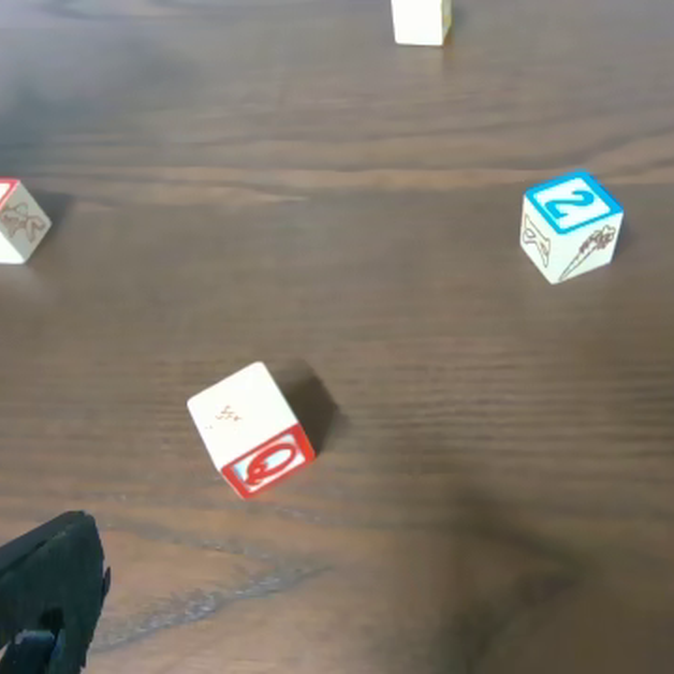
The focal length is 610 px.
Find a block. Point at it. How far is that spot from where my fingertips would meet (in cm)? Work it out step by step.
Where the fingertips would meet: pixel (388, 557), depth ≈ 9.5 cm
Block: pixel (571, 221), depth ≈ 23.7 cm
Forward = object depth - fingertip depth = 23.7 - 9.5 = 14.2 cm
Right of the fingertips ≈ 7.1 cm
Down from the fingertips ≈ -7.9 cm
Distance = sqrt(forward^2 + right^2 + down^2) = sqrt(14.2^2 + 7.1^2 + (-7.9)^2) = 17.7 cm
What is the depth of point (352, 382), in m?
0.242
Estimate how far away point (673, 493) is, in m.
0.202
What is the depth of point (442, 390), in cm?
23.5
